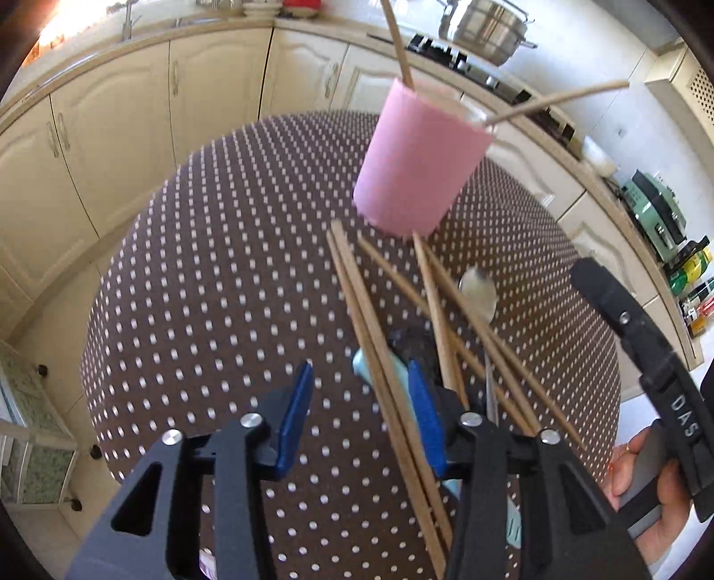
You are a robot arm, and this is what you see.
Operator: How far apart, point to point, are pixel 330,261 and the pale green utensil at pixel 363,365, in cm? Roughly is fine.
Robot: Approx. 7 cm.
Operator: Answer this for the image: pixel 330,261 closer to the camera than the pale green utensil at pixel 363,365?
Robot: No.
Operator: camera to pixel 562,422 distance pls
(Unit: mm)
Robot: Approx. 168 mm.
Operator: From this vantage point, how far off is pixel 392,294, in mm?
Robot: Approx. 183 mm.
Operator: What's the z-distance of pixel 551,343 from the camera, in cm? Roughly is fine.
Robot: Approx. 21 cm.
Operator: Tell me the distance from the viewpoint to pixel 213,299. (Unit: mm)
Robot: Approx. 144 mm.
